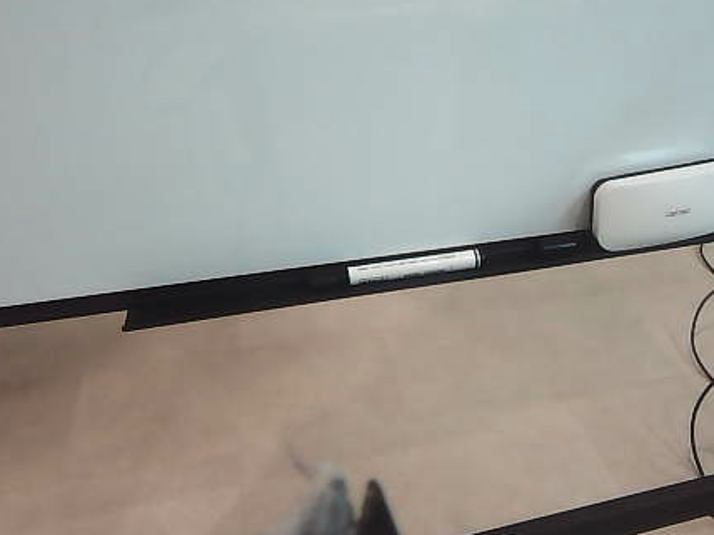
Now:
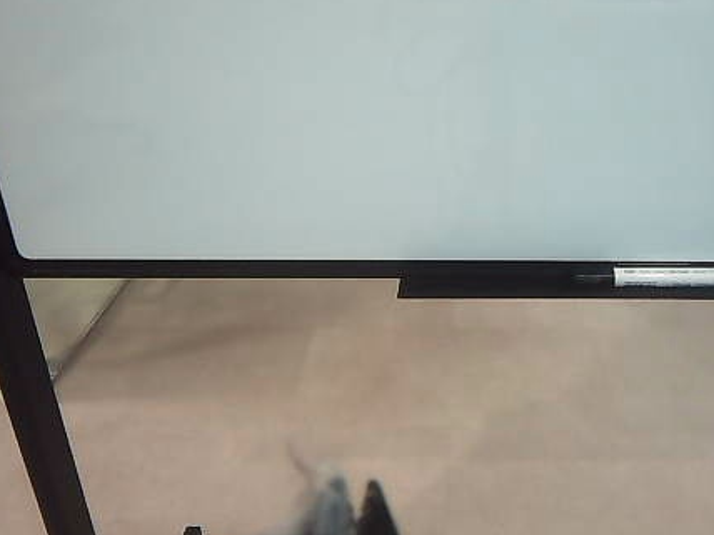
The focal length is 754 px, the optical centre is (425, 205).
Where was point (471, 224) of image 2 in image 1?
[197, 243]
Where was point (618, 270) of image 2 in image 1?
[351, 269]
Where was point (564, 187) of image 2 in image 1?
[288, 195]
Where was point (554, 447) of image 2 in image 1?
[349, 449]
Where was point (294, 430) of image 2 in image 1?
[67, 489]
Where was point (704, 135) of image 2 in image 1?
[412, 132]
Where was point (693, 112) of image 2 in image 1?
[397, 111]
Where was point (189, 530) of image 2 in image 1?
out of view
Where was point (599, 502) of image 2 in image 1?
[395, 493]
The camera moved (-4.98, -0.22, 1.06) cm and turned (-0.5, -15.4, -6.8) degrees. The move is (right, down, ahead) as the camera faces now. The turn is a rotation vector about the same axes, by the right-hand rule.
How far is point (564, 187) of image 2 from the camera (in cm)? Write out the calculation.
Same point in image 1: (288, 195)
Lens distortion: small
With the camera's turn undone = (288, 195) rotated by (0.5, 15.4, 6.8) degrees = (494, 185)
Parallax in x = 494 - 564 = -70 px
Pixels from centre = 494 - 425 = 69 px
Depth = (focal length * move right - pixels from centre * move ahead) / parallax = (754 * (-4.98) - 69 * 1.06) / (-70) = (-3754.92 - 73.14) / (-70) = -3828.06 / (-70) = 54.7 cm
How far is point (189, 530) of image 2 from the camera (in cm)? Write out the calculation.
Same point in image 1: out of view, so can't triangulate
Depth by eye: about 108.1 cm
